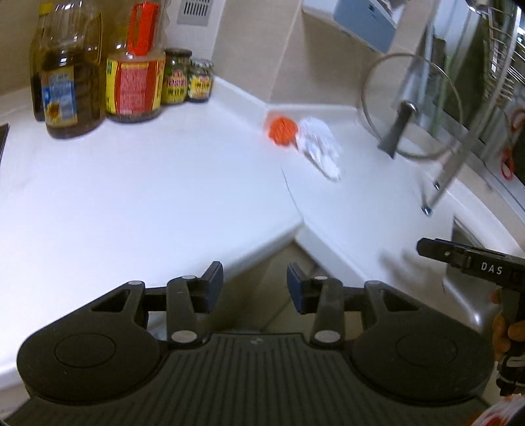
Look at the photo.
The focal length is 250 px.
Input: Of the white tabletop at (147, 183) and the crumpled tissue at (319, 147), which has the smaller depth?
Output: white tabletop
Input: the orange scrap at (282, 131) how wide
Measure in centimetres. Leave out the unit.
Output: 5.6
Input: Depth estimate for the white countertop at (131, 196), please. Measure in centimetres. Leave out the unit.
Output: 26.8
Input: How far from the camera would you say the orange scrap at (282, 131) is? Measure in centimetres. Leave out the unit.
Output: 44.4
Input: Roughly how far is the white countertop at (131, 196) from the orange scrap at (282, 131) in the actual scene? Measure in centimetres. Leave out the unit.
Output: 29.6
